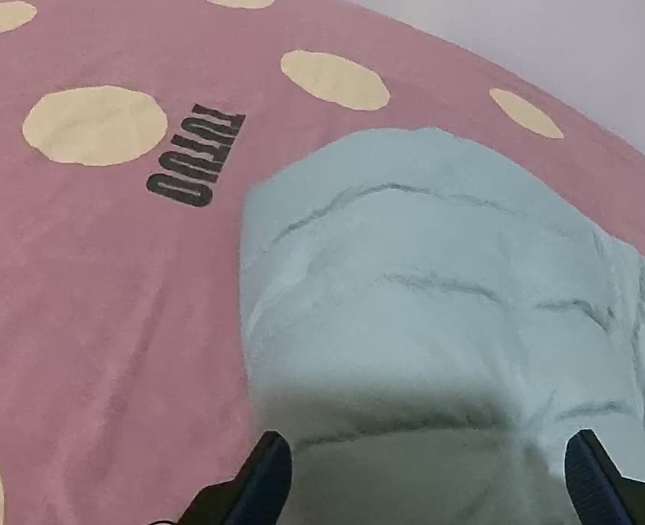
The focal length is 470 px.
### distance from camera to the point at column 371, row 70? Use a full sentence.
The z-distance from the camera to the point at column 371, row 70 is 44.2 centimetres.

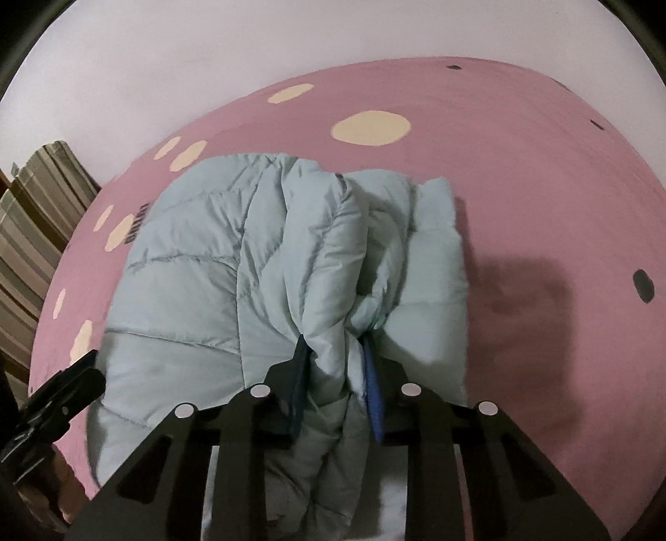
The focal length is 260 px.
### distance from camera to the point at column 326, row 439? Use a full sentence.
The z-distance from the camera to the point at column 326, row 439 is 9.3 centimetres.

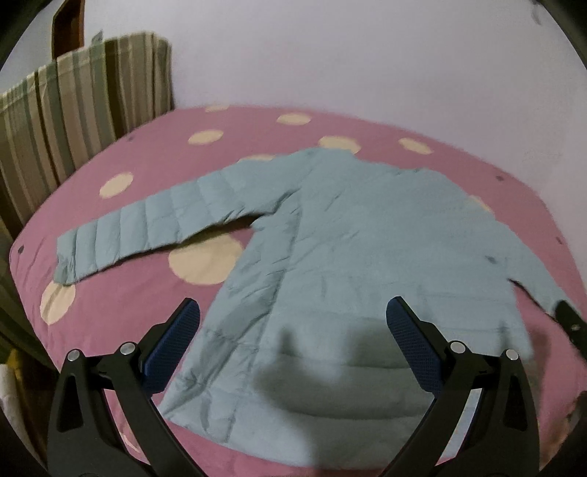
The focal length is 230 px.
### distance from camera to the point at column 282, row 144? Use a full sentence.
The z-distance from the camera to the point at column 282, row 144 is 55.0 centimetres.

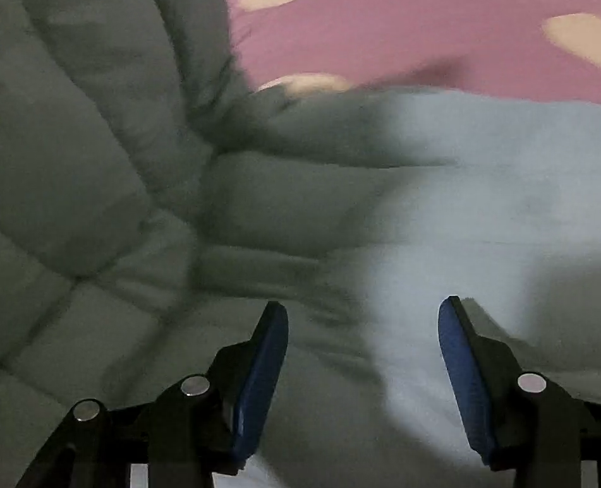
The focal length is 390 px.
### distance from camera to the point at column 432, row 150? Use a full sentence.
The z-distance from the camera to the point at column 432, row 150 is 18.5 centimetres.

